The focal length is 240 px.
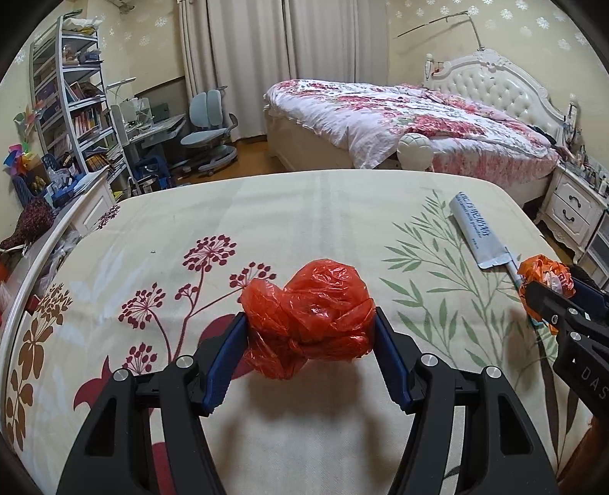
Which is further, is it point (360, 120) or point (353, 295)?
point (360, 120)

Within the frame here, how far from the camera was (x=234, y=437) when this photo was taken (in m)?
0.100

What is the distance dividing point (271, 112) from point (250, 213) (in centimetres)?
171.8

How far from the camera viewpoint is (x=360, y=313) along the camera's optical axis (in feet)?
0.315

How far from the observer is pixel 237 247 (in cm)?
22.6

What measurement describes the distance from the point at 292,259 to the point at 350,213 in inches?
3.54

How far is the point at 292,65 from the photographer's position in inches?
83.20

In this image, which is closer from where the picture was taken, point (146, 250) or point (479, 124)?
point (146, 250)

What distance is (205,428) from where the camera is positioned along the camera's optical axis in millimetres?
103

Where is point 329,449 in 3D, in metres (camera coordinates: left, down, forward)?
(-0.013, 0.111, 0.094)

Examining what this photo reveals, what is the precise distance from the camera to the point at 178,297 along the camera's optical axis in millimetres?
183

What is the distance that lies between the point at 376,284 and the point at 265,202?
17.3 centimetres

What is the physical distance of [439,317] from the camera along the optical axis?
0.488ft

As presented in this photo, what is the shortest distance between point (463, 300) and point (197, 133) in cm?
246.5

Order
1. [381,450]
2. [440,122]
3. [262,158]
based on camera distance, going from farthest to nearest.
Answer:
[262,158] → [440,122] → [381,450]

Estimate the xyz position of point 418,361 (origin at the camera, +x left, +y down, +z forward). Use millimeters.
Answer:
(-39, 39, 67)

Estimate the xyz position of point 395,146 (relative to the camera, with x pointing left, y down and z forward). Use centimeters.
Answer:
(-22.5, -25.5, 52.3)

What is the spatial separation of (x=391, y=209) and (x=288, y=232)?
0.397 feet

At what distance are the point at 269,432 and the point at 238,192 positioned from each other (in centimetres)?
28.7

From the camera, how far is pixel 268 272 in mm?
198

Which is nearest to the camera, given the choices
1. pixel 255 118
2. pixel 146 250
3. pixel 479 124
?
pixel 146 250

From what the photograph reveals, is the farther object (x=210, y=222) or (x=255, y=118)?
(x=255, y=118)

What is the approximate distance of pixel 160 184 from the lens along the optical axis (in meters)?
1.417
